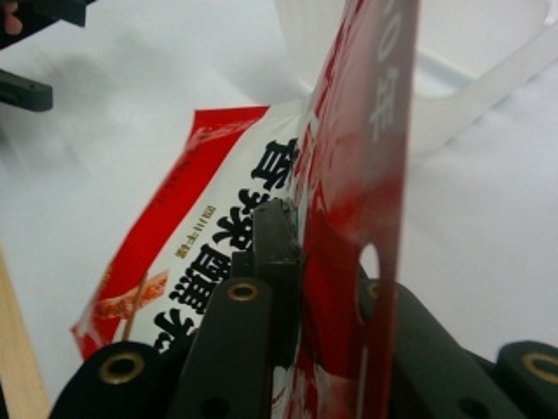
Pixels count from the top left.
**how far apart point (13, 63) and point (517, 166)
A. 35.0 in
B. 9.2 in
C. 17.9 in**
C. 17.9 in

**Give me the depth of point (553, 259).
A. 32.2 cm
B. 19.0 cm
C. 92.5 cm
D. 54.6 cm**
B. 19.0 cm

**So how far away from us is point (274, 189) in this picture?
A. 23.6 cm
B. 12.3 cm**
A. 23.6 cm

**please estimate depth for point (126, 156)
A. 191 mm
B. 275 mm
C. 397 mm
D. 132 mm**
B. 275 mm

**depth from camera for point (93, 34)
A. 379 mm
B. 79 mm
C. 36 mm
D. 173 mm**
A. 379 mm

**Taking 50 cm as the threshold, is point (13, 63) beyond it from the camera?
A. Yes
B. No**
B. No

